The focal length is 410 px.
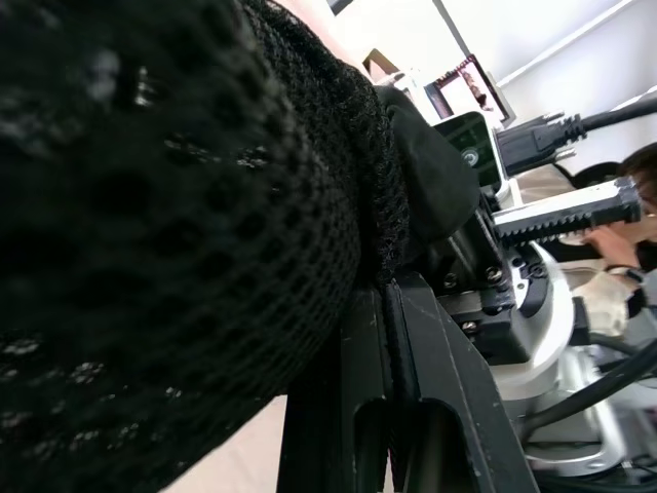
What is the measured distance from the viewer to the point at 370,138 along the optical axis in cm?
7.0

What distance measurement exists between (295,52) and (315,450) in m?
0.060

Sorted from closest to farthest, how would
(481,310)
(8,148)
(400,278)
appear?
(8,148) → (400,278) → (481,310)

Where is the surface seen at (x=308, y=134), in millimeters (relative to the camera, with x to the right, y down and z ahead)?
(-3, -17, 60)

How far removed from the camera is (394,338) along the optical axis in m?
0.067

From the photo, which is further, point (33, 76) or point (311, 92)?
point (311, 92)

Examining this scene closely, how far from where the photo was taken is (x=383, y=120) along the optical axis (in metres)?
0.072

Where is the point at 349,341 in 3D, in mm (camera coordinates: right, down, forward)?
(3, 15, 66)

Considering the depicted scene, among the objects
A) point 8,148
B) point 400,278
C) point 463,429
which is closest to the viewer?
point 8,148

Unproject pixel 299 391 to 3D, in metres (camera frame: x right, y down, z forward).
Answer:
(-0.005, 0.022, 0.062)

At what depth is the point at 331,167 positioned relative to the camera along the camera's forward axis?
65 mm

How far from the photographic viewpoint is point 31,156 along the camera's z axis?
0.035 metres

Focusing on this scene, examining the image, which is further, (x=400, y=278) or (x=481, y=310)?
(x=481, y=310)

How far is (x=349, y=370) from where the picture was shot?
62 mm

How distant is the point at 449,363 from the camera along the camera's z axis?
0.063 metres

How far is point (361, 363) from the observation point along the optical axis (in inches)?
2.46

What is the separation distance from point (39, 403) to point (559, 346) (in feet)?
0.481

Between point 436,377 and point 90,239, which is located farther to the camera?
point 436,377

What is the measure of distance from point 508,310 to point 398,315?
0.069m

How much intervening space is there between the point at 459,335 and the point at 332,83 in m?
0.047

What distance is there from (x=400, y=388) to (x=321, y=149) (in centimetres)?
3.8

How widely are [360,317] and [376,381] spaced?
0.041 feet

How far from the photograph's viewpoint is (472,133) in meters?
0.161
